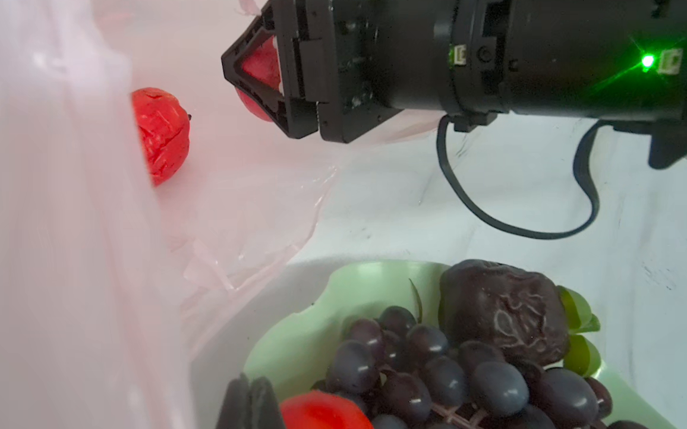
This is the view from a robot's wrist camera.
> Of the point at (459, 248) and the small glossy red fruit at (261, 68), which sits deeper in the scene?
point at (459, 248)
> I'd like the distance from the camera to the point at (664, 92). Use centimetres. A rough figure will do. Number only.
14
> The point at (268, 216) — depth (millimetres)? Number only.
314
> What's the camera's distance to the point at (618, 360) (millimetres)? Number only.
355
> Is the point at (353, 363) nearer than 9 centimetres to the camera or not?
no
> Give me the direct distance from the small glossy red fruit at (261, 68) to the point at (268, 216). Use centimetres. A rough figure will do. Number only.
12
